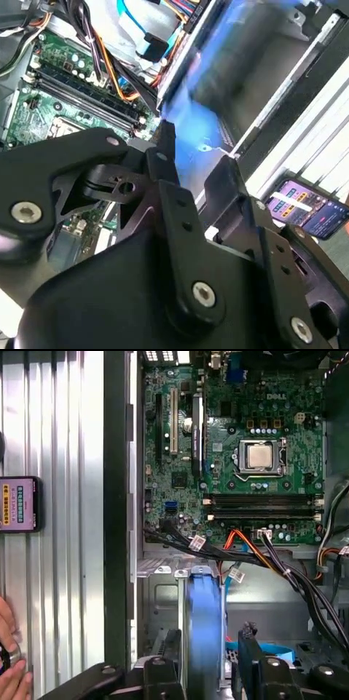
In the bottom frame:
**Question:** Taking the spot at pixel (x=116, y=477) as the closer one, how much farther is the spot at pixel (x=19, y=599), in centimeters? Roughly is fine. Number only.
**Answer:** 19

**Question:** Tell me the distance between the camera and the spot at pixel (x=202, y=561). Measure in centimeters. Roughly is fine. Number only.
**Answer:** 31

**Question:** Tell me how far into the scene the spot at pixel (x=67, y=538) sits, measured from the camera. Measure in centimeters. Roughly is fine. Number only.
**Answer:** 43

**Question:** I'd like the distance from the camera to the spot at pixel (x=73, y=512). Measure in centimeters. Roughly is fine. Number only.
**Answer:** 43

